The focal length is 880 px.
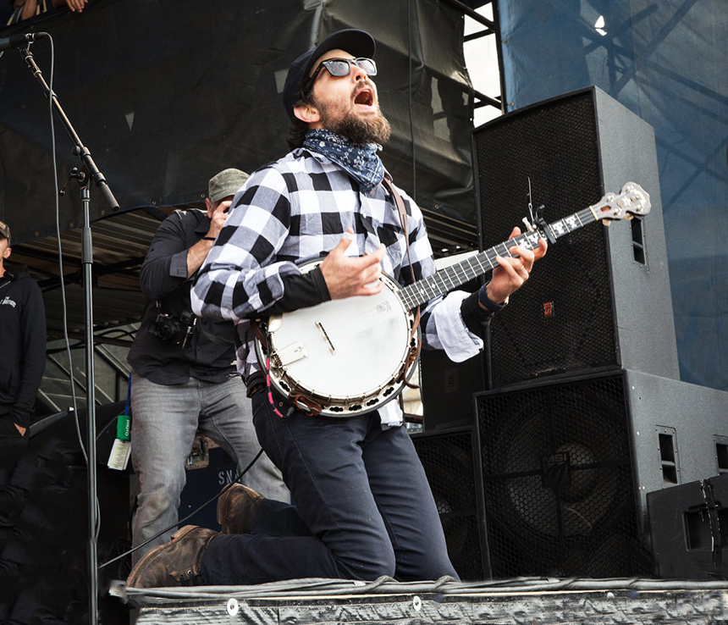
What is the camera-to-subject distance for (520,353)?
3516 millimetres

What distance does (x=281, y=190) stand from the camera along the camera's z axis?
89.0 inches

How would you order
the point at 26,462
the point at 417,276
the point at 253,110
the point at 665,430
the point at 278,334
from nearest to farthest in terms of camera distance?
1. the point at 278,334
2. the point at 417,276
3. the point at 665,430
4. the point at 26,462
5. the point at 253,110

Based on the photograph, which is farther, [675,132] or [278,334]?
[675,132]

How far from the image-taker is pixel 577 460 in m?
3.27

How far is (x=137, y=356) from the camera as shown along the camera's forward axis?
3561mm

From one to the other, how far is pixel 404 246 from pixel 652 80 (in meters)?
2.49

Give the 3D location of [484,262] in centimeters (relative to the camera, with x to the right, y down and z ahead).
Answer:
(34, -14, 250)

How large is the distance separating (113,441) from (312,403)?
7.31 ft

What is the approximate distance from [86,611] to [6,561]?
43 centimetres

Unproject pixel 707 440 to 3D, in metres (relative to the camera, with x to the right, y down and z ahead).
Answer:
(1.35, 0.51, 3.48)

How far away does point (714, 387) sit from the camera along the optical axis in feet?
13.4

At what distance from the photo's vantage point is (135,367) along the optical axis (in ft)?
11.7

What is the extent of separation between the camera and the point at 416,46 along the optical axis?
5324 millimetres

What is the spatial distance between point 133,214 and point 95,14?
3.94 feet

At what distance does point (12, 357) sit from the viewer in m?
4.23

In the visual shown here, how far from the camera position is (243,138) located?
15.5 ft

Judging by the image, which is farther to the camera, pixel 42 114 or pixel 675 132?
pixel 42 114

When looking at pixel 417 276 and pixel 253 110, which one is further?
pixel 253 110

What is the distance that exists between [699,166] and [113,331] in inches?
213

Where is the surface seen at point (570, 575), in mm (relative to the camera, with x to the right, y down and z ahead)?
(743, 947, 3180)

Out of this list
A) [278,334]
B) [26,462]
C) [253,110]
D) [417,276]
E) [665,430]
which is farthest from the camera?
[253,110]

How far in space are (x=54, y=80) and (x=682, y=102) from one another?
3567 mm
